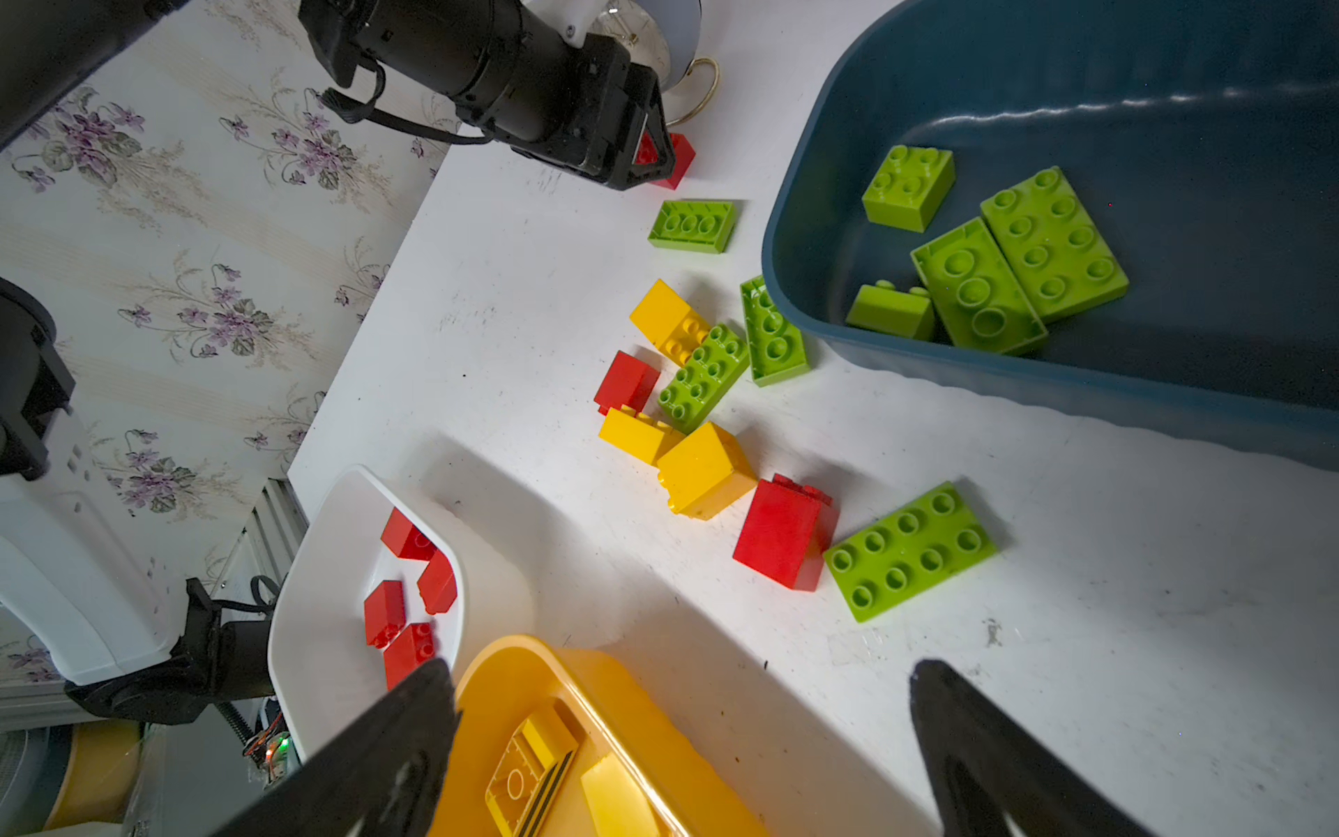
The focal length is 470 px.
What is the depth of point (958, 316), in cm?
21.7
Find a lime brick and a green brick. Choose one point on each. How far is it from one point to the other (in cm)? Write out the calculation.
Lime brick: at (1071, 277), depth ~ 19.6 cm
Green brick: at (927, 542), depth ~ 19.9 cm
Offset in the image plane ~ 12.0 cm
Depth offset = 19.9 - 19.6 = 0.3 cm
Distance = sqrt(offset in the image plane**2 + depth offset**2) = sqrt(12.0**2 + 0.3**2) = 12.0 cm
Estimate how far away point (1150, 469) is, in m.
0.18
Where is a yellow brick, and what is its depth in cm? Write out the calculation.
Pixel: (708, 478)
Edge pixels: (681, 443), (726, 506)
Size in pixels = sqrt((726 - 681)**2 + (506 - 443)**2) = 77 px
Real size ~ 4.0 cm
Distance = focal length * real size / size in pixels = 470 * 4.0 / 77 = 24.4 cm
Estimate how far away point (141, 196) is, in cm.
51.8
